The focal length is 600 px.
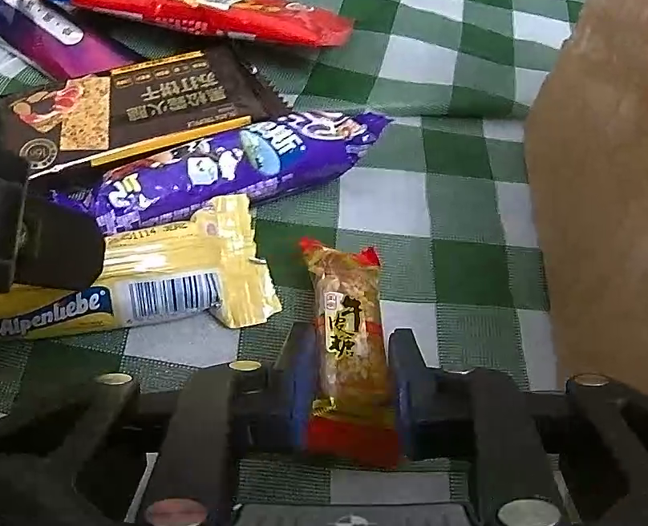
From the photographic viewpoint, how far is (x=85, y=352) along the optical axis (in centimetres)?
16.4

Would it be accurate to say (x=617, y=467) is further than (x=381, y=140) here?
No

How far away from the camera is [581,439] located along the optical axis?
8.0 cm

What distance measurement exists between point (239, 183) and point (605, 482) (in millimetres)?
144

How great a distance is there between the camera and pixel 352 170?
0.221 m

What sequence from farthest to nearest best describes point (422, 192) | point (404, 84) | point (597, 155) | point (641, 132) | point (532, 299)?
1. point (404, 84)
2. point (422, 192)
3. point (532, 299)
4. point (597, 155)
5. point (641, 132)

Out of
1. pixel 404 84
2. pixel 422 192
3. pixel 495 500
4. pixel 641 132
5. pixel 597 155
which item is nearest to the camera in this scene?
pixel 495 500

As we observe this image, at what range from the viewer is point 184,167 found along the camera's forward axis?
0.179m

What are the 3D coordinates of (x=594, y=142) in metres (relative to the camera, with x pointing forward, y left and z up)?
(0.172, -0.085, 0.037)

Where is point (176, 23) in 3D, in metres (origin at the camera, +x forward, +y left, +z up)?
(0.228, 0.062, 0.097)

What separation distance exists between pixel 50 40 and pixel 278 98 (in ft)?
0.341

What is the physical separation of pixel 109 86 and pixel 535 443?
19.0 centimetres

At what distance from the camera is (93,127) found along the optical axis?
0.191 m

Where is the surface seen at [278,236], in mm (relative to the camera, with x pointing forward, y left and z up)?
(200, 15, 9)

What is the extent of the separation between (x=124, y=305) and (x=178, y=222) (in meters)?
0.030

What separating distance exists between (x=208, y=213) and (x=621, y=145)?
0.402 feet

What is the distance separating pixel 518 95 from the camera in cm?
25.0

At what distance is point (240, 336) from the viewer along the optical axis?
0.579ft

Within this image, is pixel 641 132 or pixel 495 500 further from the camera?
pixel 641 132

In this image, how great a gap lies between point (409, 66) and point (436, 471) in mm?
177

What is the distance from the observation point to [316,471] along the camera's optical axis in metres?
0.154

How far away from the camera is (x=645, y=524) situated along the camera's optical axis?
5.3 cm

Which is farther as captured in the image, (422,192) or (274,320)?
(422,192)
